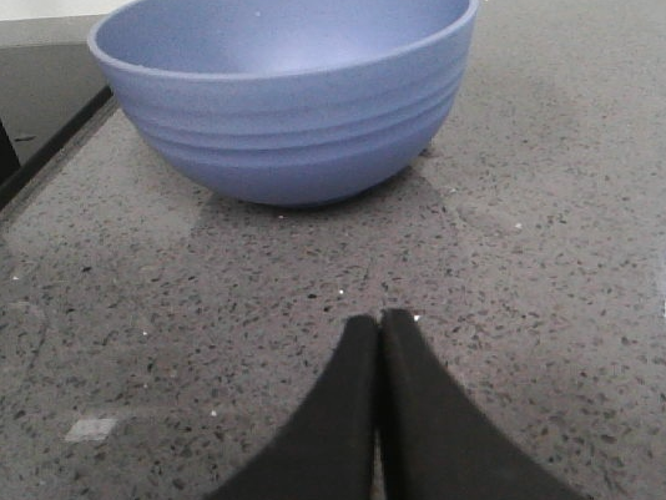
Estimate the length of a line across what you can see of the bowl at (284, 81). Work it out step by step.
True size ~ 12.2 cm
Opposite edges: (119, 103), (463, 71)
Size in the image = sqrt((463 - 119)**2 + (103 - 71)**2) = 345 px
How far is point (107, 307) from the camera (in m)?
0.211
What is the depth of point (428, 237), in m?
0.232
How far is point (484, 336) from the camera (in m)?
0.187
